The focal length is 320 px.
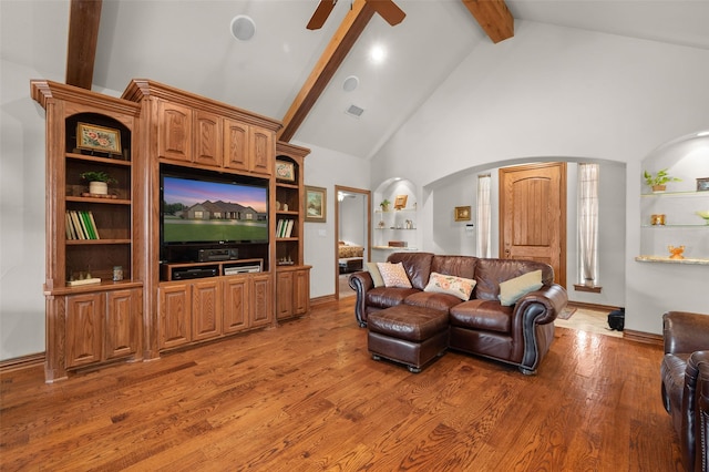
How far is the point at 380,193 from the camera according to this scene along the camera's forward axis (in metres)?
6.62

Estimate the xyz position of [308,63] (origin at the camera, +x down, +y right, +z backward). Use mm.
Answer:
(-2230, -595, -4160)

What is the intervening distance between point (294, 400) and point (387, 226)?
4418 mm

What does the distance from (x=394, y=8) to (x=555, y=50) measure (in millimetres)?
2980

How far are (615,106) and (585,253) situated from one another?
7.60ft

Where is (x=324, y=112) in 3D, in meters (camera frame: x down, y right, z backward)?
(-1.90, -0.47, -4.94)

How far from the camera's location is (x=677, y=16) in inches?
119

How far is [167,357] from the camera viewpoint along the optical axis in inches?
129

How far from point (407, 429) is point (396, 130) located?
17.0 ft

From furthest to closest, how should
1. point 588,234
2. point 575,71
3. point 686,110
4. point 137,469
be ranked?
point 588,234, point 575,71, point 686,110, point 137,469

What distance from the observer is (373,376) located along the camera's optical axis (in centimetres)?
283

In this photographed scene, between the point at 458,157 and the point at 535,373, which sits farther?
the point at 458,157

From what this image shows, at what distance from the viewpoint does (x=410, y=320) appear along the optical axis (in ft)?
9.76

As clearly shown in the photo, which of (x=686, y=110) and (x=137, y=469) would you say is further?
(x=686, y=110)

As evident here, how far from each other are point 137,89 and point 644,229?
5.74 metres

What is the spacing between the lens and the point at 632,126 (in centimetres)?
379

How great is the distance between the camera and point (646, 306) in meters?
3.70

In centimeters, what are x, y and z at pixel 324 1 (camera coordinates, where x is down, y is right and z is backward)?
(-181, -24, -248)

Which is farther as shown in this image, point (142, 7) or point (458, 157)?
point (458, 157)

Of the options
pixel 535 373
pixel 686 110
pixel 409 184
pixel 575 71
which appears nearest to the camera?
pixel 535 373

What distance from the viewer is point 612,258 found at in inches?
199

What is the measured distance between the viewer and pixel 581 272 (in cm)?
526

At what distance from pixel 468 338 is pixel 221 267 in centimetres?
285
